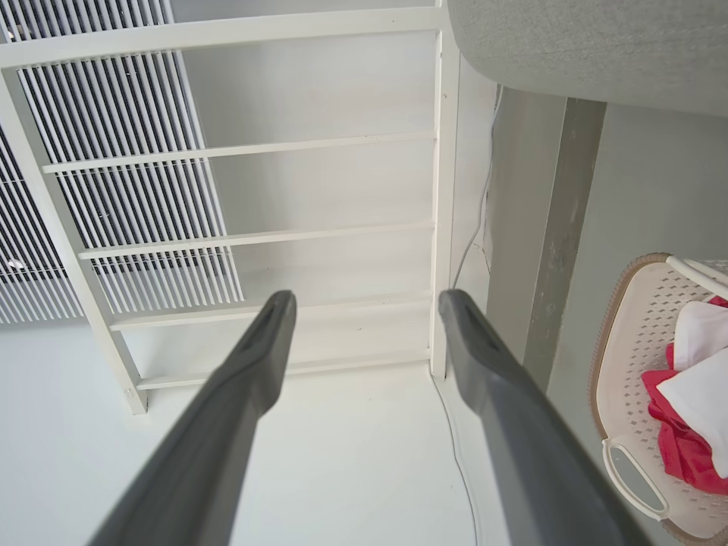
Give the depth of the spot at <507, 271> relative to the camera. A rough figure will do.
Answer:
about 95 centimetres
Give the depth of the spot at <693, 36> relative to the camera. A rough figure will do.
Answer:
about 15 centimetres
Give the depth of the spot at <306, 439> relative to the camera. A rough figure will do.
Answer:
about 102 centimetres
Give the depth of the spot at <276, 381> relative to the camera. A rough figure will do.
Answer:
about 9 centimetres
Give the depth of the spot at <651, 481> relative to the camera. A rough figure will do.
Answer:
about 45 centimetres
